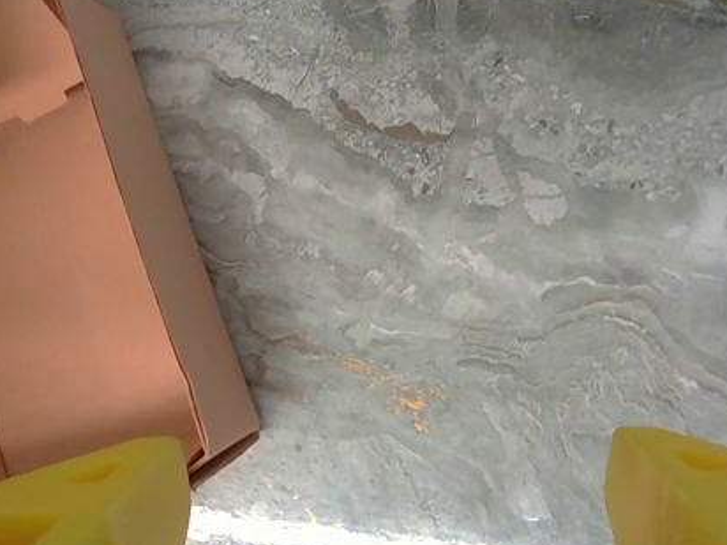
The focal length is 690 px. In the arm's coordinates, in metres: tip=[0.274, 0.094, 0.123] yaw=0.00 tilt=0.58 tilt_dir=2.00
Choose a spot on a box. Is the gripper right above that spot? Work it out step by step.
Box: at (23, 321)
Spot straight below the gripper: (496, 353)
Gap right in the image ≈ -0.161 m
Gap up in the image ≈ 0.009 m
Image right, in the arm's axes = (cos(yaw), sin(yaw)) = (cos(0.00), sin(0.00)) = (1.000, 0.000)
Image up, in the arm's axes = (-sin(yaw), cos(yaw)) = (0.000, 1.000)
Move = gap right · image right + gap up · image up = -0.161 · (1.000, 0.000) + 0.009 · (0.000, 1.000) = (-0.161, 0.009) m
New position = tip + move = (0.274, 0.094) + (-0.161, 0.009) = (0.113, 0.103) m
Length of the move = √((-0.161)² + 0.009²) = 0.161 m
Lined up (within 0.02 m)? 0.161 ≥ 0.02, so no
